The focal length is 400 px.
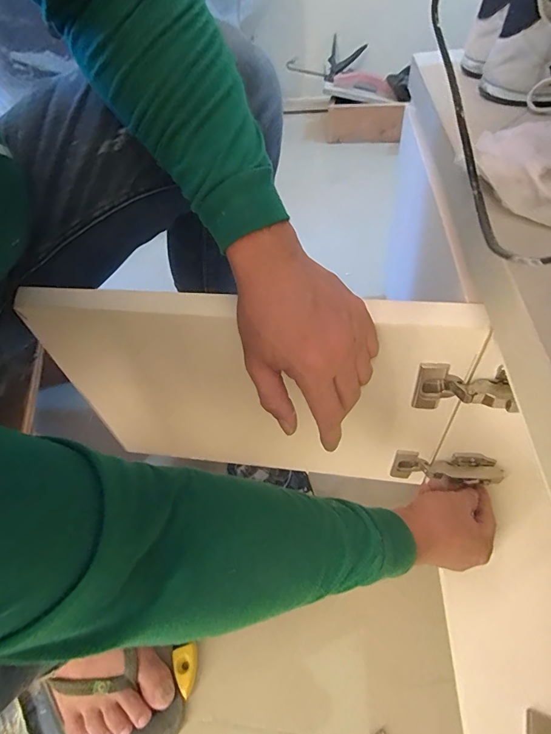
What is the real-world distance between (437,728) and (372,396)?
1.150 feet

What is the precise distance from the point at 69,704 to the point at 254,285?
48.9 centimetres

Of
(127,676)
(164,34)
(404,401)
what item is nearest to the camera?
(164,34)

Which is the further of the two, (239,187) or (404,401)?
(404,401)

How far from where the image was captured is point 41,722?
1.446 ft

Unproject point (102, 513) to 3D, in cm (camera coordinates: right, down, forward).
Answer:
(-8.2, 6.9, 19.0)

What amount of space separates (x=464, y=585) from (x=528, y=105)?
51.6 cm

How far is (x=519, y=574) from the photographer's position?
0.453 meters

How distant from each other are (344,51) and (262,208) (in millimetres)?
1473

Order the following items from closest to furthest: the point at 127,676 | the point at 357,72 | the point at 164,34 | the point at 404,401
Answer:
the point at 164,34
the point at 404,401
the point at 127,676
the point at 357,72

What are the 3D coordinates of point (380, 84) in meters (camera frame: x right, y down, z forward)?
(0.327, -0.879, 1.246)

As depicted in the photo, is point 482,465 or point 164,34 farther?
point 482,465

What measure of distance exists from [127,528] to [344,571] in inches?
7.12

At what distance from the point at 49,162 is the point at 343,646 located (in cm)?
60.1

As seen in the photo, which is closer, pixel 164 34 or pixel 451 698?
pixel 164 34

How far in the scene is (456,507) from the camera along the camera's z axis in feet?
1.302

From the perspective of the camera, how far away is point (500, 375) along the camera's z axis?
0.348 meters

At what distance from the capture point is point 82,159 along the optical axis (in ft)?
1.185

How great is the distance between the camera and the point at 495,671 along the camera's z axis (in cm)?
41.8

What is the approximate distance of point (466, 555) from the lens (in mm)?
385

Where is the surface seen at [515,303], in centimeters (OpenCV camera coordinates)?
(14.0, -3.7, 23.4)

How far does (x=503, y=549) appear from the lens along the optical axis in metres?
0.472

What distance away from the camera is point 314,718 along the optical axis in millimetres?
432
